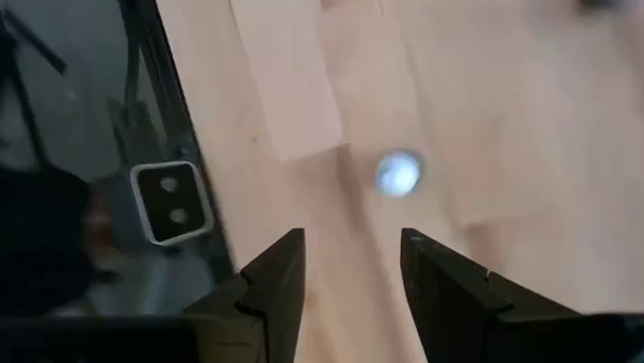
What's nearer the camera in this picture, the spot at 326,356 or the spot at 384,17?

The spot at 384,17, it seems.

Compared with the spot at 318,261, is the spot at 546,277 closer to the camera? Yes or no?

yes

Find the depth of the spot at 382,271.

I'd say 7.3 inches.

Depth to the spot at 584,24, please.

Approximately 5.6 inches.

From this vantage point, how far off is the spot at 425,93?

6.6 inches.

